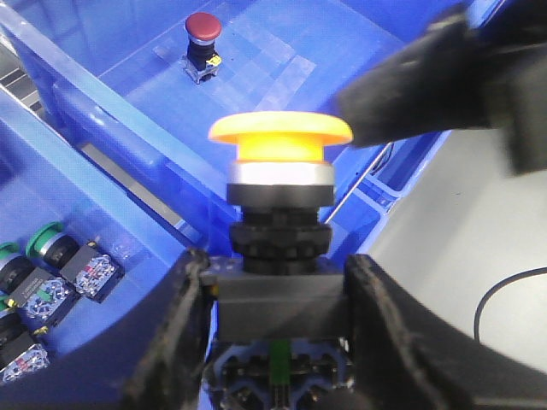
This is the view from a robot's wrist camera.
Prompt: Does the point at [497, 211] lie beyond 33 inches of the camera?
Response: Yes

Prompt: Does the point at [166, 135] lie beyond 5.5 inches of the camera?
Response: Yes

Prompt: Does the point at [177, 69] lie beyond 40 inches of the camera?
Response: No

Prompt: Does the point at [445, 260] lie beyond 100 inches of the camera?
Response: No

